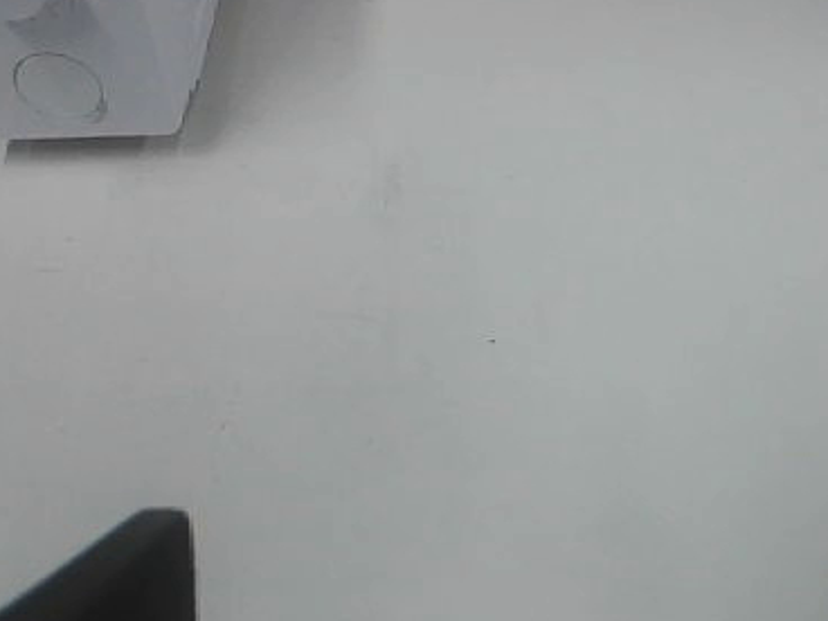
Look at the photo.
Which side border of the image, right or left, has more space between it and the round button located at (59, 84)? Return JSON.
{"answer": "right"}
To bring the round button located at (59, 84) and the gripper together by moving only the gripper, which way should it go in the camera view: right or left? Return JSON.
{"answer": "left"}
